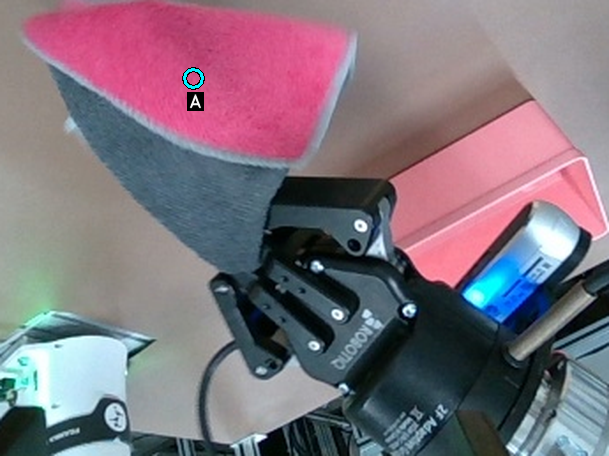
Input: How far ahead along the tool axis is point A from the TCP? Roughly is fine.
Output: Approximately 18 cm.
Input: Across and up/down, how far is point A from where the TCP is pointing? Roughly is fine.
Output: Correction is 4 cm left and 9 cm up.
